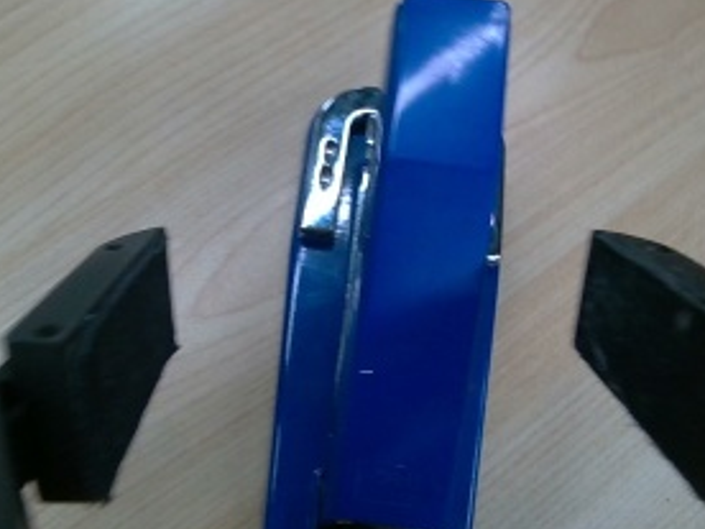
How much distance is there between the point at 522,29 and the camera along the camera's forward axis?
7.41 inches

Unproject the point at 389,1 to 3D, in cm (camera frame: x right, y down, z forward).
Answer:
(1.2, -9.0, 18.8)

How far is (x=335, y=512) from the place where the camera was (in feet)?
0.35

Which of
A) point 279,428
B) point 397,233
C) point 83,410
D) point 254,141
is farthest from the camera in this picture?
point 254,141

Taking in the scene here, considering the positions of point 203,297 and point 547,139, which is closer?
point 203,297

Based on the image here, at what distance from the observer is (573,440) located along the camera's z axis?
0.497 ft

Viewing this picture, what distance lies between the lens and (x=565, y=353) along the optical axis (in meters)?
0.16

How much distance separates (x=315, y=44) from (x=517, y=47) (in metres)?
0.07

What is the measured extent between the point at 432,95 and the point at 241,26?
0.317 feet

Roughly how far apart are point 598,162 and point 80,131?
0.16 metres

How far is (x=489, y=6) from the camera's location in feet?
0.37

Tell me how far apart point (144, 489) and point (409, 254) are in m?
0.10

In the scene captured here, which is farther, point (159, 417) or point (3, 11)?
point (3, 11)

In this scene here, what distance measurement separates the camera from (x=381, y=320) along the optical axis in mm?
108

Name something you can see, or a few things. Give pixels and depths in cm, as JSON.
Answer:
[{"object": "stapler", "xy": [404, 330], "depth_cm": 10.8}]

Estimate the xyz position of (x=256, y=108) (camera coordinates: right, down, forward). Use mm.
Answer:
(-30, -49, 172)

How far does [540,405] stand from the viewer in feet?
0.50

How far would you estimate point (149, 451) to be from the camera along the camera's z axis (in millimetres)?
146
